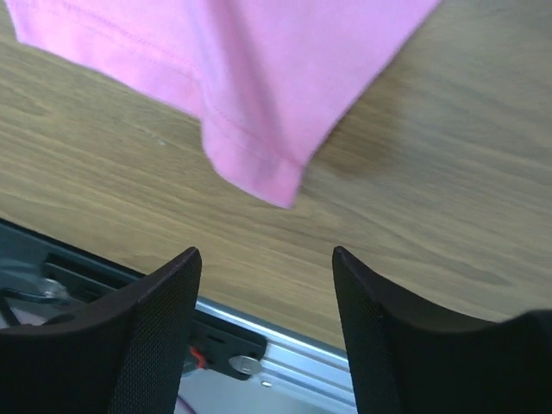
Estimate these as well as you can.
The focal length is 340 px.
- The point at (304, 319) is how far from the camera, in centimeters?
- 25.8 centimeters from the camera.
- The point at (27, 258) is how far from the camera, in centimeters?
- 28.2 centimeters from the camera.
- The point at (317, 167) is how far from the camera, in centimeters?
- 17.8 centimeters from the camera.
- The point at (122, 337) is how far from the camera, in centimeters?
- 7.7 centimeters from the camera.
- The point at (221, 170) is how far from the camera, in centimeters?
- 16.4 centimeters from the camera.
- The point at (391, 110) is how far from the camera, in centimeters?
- 15.3 centimeters from the camera.
